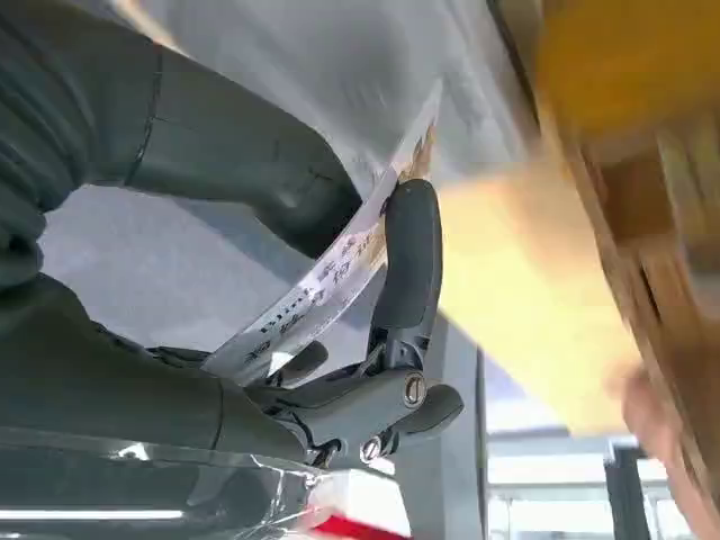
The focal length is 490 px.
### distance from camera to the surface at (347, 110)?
163 mm

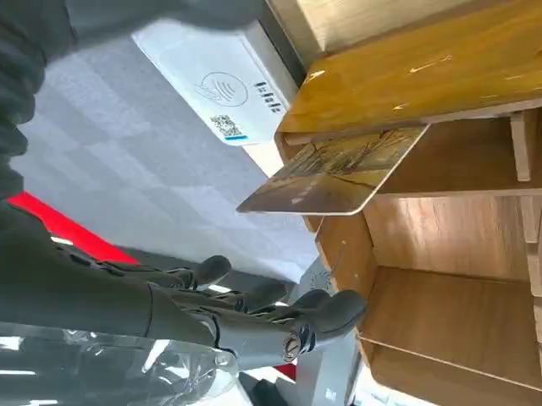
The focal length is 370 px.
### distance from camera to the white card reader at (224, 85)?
226 mm

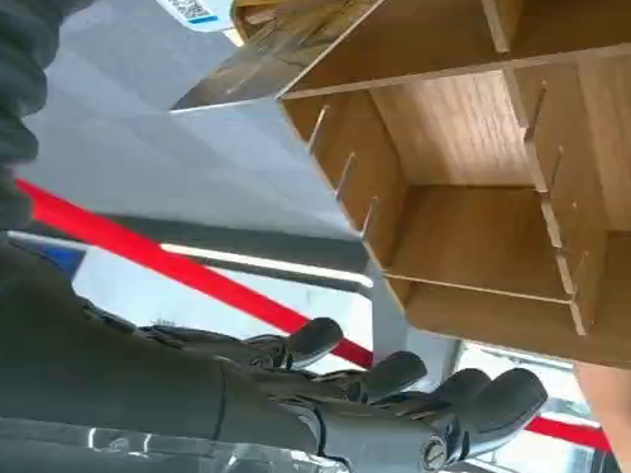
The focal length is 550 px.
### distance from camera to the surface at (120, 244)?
922 mm

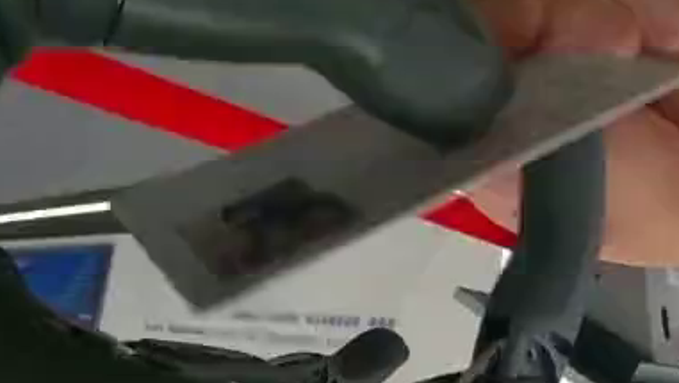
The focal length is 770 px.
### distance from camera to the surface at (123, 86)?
737 mm

